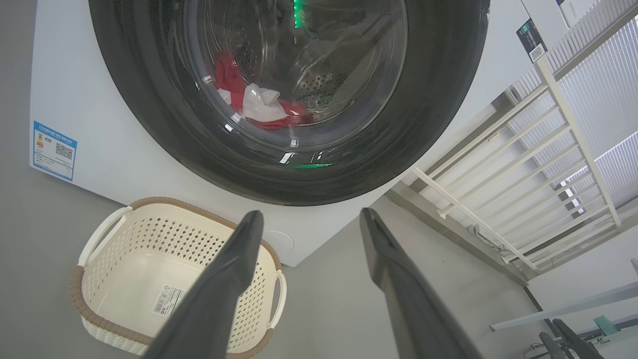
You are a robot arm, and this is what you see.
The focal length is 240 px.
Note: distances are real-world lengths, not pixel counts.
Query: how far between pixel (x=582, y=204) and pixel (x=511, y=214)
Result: 48 centimeters
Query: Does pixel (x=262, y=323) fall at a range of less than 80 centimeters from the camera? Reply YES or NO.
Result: YES
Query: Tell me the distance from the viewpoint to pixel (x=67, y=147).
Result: 40 centimeters
